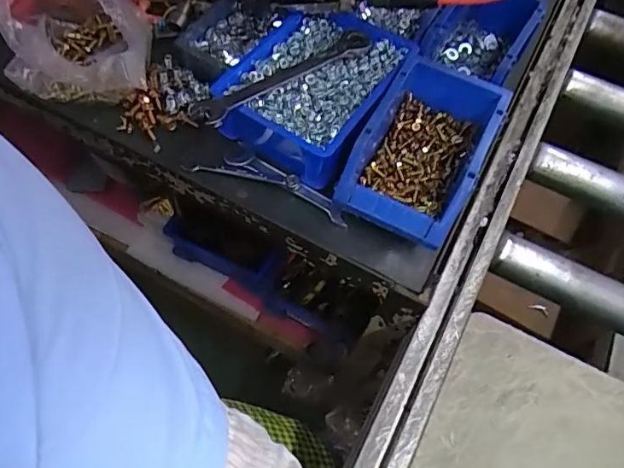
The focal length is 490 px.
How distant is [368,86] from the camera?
0.533m

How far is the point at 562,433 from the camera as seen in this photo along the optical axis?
43.2 cm

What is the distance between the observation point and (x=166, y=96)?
0.540 metres

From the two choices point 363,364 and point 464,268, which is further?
point 363,364

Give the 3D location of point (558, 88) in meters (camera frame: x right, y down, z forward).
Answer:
(0.312, -0.184, 0.639)

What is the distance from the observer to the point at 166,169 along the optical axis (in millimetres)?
508

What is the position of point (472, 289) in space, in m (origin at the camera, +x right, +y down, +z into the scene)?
(0.157, 0.055, 0.491)

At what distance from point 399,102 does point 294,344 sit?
459mm

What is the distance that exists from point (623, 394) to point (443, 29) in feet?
1.422

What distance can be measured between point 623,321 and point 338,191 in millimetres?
324

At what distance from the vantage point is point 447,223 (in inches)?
18.28

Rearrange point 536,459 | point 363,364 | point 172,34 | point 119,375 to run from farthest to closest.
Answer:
point 363,364, point 172,34, point 536,459, point 119,375

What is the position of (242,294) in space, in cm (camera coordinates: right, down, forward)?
(-12.3, 10.5, 86.0)

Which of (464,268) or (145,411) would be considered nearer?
(145,411)

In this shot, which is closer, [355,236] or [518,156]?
[355,236]

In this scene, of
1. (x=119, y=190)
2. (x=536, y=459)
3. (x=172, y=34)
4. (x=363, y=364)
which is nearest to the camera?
(x=536, y=459)

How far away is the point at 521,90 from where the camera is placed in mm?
618

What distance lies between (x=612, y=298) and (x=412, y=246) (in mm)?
214

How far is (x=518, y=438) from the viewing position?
0.429m

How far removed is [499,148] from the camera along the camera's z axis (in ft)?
1.879

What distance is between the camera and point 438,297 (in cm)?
48.2

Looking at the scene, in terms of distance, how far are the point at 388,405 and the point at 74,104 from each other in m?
0.449

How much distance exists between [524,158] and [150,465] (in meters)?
0.516
